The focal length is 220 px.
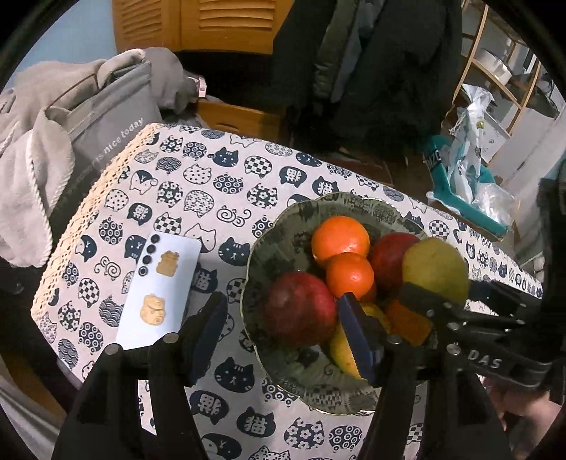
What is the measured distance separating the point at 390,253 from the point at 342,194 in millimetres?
113

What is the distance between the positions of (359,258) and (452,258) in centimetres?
8.7

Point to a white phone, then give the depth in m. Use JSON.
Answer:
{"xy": [159, 293], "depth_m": 0.206}

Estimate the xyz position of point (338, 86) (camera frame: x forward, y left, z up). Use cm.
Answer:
(38.9, -12.9, 34.3)

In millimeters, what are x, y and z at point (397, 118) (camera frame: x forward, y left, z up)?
(454, -311, 323)

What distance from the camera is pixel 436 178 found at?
435 millimetres

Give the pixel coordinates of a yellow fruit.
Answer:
[345,350]

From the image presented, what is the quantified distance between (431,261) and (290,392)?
15.5cm

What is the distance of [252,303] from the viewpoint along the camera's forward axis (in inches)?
7.51

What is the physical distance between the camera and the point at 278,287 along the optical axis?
0.648 ft

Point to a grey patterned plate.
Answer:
[283, 219]

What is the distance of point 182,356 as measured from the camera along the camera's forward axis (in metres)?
0.07

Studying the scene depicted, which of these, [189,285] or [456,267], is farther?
[189,285]

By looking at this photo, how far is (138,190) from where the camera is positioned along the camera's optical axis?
0.853ft

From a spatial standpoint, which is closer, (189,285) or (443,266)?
(443,266)

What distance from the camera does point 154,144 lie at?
0.29m

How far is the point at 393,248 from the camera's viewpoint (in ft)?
0.68

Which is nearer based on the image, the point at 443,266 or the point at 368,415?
the point at 443,266

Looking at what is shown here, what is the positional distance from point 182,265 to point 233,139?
207mm

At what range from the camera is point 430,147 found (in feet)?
1.53
